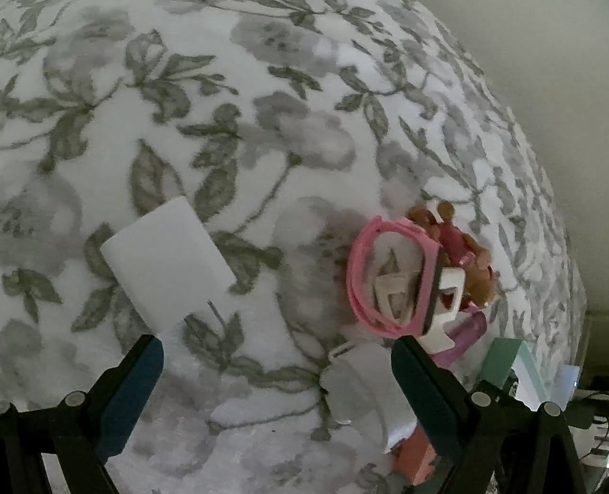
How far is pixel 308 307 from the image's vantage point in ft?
0.480

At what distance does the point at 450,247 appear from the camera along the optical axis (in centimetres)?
16.2

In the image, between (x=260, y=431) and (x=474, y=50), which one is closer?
(x=260, y=431)

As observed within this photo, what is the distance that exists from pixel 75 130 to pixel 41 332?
0.103m

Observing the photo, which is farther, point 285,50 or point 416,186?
point 416,186

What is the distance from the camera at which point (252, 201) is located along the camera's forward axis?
0.142m

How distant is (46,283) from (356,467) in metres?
0.206

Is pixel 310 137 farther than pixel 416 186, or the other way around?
pixel 416 186

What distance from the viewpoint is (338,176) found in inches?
6.46

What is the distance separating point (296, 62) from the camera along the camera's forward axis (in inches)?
6.48

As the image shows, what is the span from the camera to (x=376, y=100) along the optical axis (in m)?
0.186

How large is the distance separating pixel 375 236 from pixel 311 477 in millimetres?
147

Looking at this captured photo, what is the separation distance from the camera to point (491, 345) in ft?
0.692

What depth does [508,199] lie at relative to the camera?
244 mm

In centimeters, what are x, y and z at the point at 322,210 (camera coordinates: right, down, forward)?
(1.0, -2.0, 15.7)

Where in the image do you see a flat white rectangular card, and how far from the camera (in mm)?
(170, 261), 100 mm

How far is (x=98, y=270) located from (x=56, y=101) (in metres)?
0.102

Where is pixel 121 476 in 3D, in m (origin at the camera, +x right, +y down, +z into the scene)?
(-0.091, 0.119, 0.092)
